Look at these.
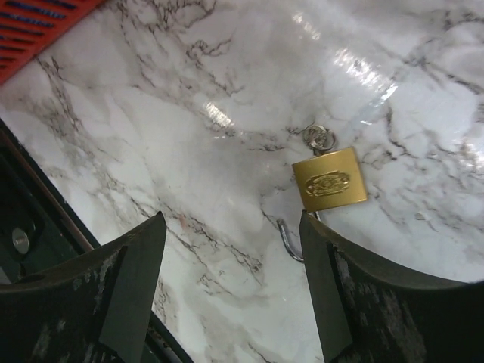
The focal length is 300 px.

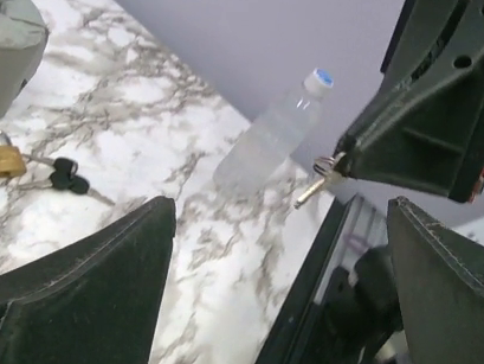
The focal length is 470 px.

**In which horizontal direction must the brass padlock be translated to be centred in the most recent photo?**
Right

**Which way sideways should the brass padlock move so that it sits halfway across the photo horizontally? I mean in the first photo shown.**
Left

